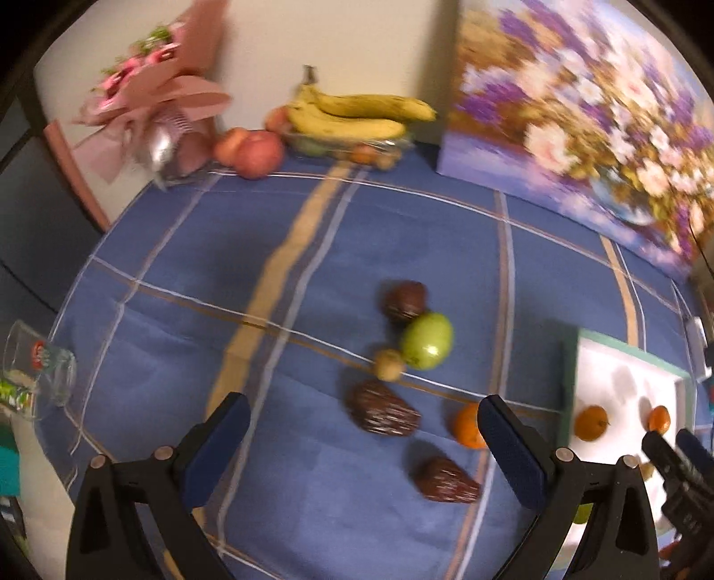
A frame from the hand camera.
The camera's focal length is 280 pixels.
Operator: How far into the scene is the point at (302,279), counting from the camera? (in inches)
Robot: 10.1
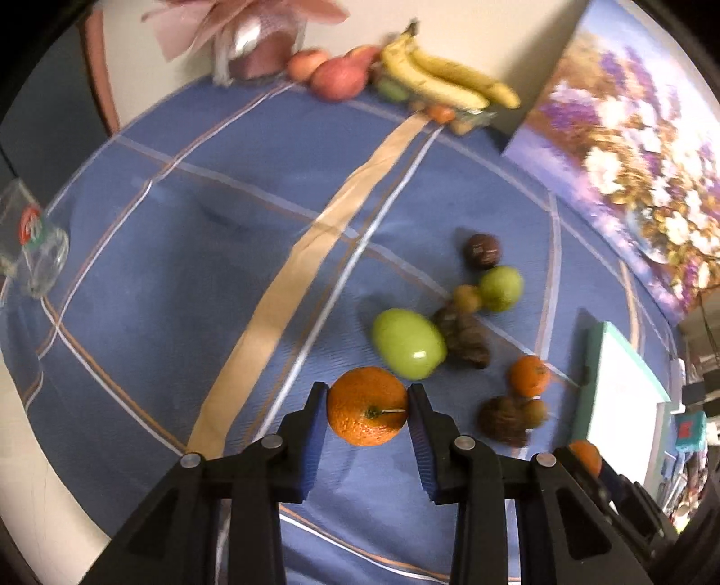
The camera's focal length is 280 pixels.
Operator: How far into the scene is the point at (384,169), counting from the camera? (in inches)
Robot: 10.3
